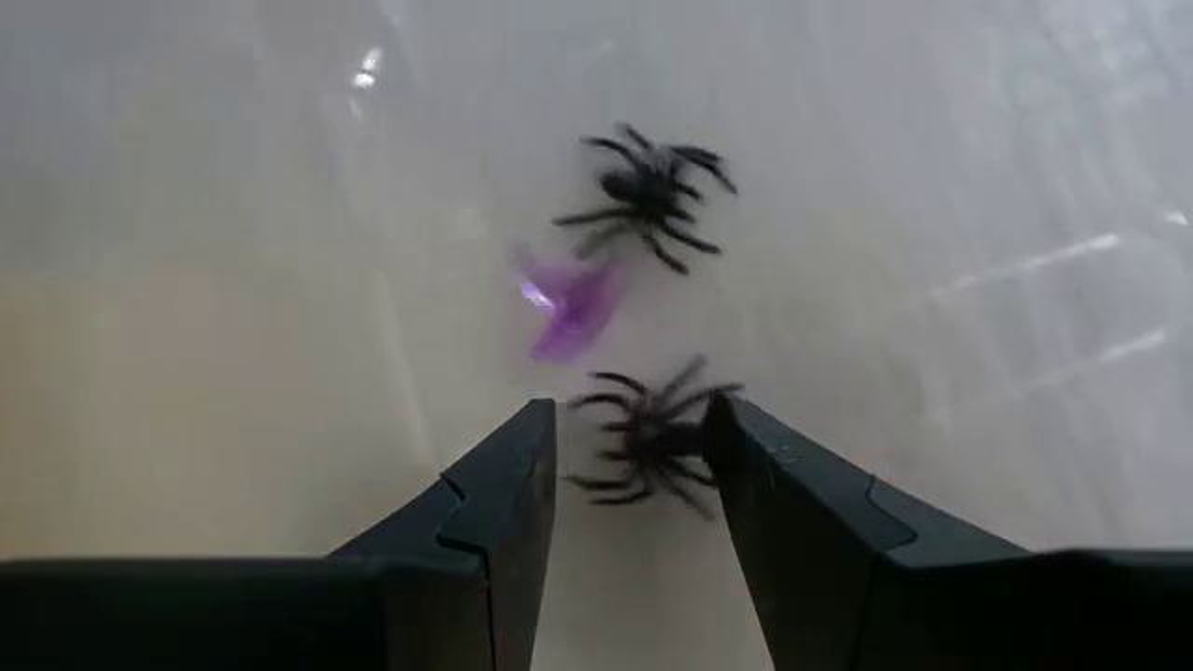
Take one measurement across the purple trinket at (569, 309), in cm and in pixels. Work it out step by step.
True size ≈ 1.9 cm
Endpoints: (569, 263), (569, 360)
Size in pixels = 360 - 263 = 97 px
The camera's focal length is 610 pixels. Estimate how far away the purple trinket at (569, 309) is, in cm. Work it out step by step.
Distance from the camera = focal length · true size / size in pixels = 610 · 1.9 / 97 = 11.9 cm
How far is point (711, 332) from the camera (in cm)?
11.5
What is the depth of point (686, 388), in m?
0.113
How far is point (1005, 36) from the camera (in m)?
0.121
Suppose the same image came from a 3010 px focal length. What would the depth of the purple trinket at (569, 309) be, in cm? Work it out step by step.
Distance from the camera = focal length · true size / size in pixels = 3010 · 1.9 / 97 = 59.0 cm
